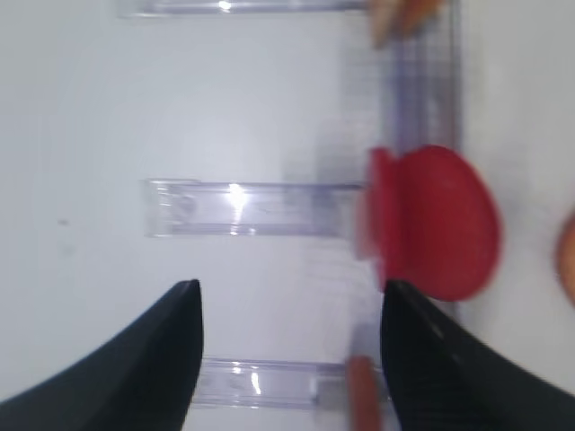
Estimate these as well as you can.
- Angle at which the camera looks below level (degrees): 77
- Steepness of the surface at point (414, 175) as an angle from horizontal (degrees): 36
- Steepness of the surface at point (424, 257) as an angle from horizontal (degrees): 33
